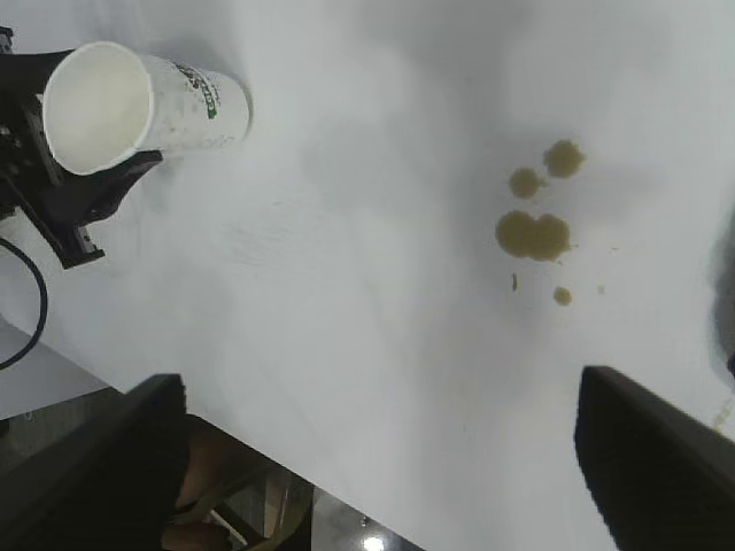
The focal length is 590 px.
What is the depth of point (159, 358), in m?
0.527
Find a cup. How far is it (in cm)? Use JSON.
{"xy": [116, 102], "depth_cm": 35.7}
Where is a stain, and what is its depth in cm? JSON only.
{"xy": [524, 235], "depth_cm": 33.0}
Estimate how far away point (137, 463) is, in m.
0.098
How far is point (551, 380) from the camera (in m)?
0.330
